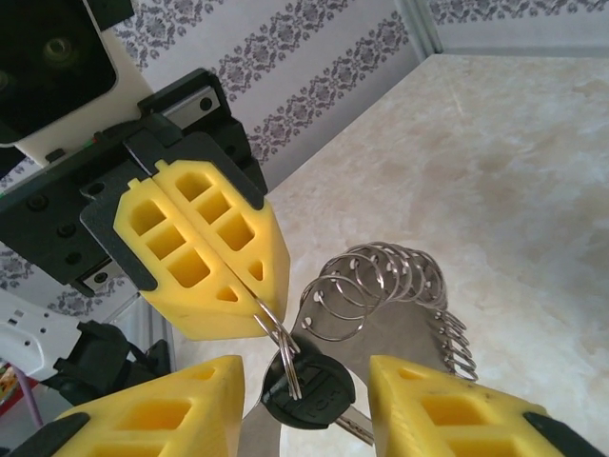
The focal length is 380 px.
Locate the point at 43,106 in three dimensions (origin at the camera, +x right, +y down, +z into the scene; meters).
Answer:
(-0.077, -0.037, 0.109)

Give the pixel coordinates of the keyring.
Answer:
(400, 286)

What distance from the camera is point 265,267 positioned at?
0.119 m

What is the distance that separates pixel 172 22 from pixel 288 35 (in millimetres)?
205

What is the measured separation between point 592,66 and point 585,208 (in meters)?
0.246

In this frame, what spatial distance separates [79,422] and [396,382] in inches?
2.26

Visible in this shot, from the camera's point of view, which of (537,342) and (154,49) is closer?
(537,342)

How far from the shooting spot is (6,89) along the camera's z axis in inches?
3.91

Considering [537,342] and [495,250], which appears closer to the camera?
[537,342]

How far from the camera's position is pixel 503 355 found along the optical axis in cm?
30.7

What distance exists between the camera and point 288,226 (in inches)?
24.69

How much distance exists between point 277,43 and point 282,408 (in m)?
0.701

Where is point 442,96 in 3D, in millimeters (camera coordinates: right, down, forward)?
(232, -229, 628)

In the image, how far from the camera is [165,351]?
0.574m

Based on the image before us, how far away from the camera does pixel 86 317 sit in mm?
765

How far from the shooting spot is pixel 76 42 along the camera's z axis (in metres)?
0.103

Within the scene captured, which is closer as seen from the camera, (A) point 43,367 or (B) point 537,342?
(B) point 537,342

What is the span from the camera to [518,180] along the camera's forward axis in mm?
419
